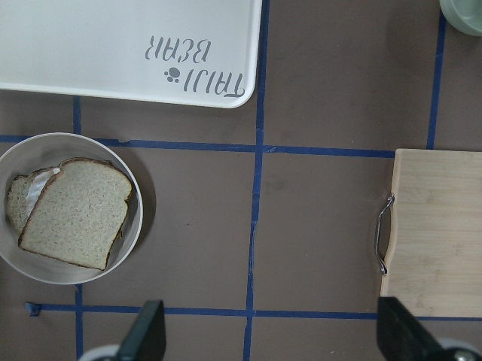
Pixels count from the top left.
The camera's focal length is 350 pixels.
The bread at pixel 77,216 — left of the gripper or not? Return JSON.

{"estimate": true}

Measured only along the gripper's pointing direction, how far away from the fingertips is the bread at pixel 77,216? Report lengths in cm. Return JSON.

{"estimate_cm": 28.4}

